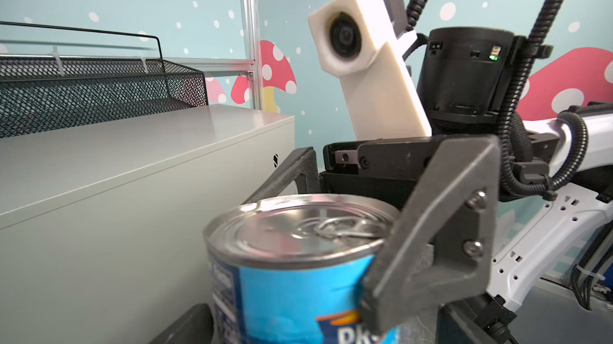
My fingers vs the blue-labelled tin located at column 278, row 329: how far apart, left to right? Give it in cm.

From here, 1.2 cm left.

